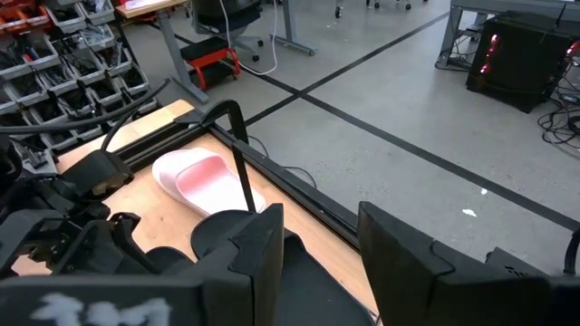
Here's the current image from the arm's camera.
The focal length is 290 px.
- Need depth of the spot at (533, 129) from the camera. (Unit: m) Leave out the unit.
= 1.78
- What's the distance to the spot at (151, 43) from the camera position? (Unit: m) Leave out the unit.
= 3.44
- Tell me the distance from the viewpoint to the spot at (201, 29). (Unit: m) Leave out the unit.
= 2.78
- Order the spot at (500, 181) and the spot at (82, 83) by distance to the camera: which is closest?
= spot at (500, 181)
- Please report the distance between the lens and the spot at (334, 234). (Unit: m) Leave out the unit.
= 0.42
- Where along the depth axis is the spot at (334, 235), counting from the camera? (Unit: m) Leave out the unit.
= 0.42
